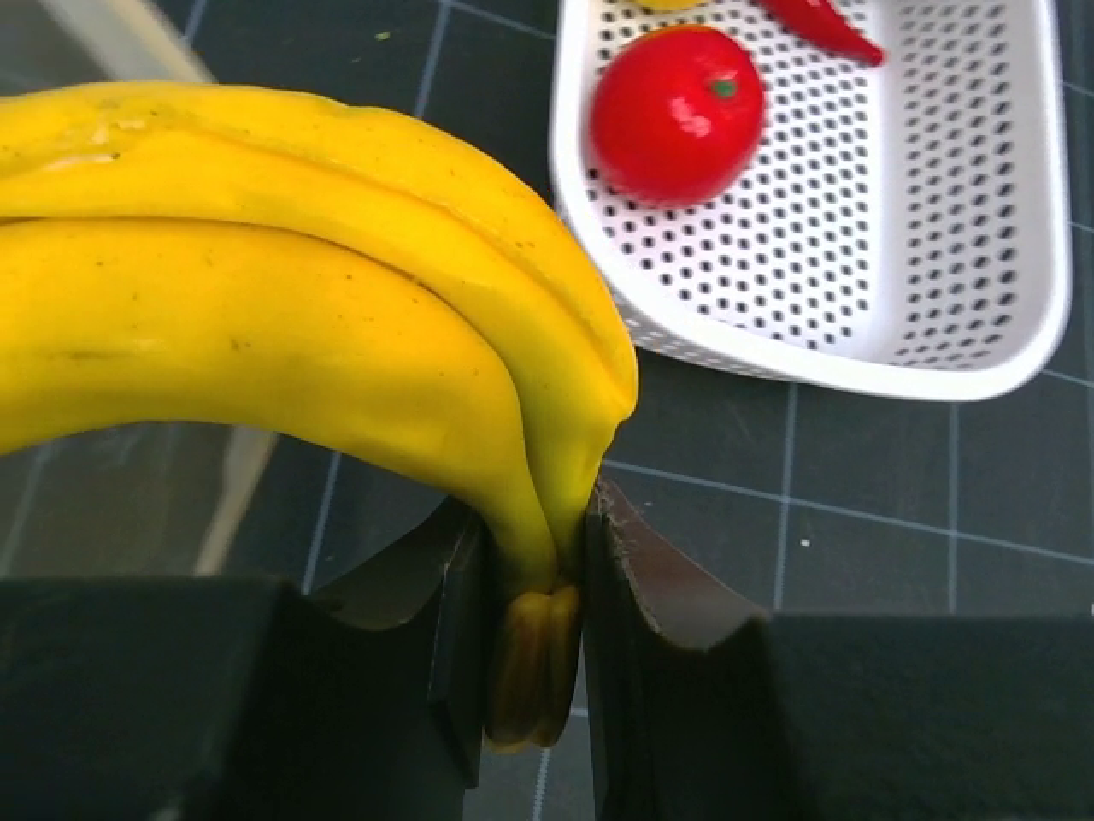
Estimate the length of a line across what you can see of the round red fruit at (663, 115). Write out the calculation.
Actual size ≈ 7.4 cm
Endpoints: (590, 115), (764, 115)
Apparent size = 764 − 590 = 174 px
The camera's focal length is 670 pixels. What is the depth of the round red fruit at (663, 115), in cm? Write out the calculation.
Distance from the camera = focal length × actual size ÷ apparent size = 670 × 7.4 ÷ 174 = 28.5 cm
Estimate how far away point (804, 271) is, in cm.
35.4
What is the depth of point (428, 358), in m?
0.086
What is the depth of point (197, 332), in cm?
7.5
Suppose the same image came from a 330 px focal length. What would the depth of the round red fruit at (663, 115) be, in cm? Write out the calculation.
Distance from the camera = focal length × actual size ÷ apparent size = 330 × 7.4 ÷ 174 = 14.0 cm
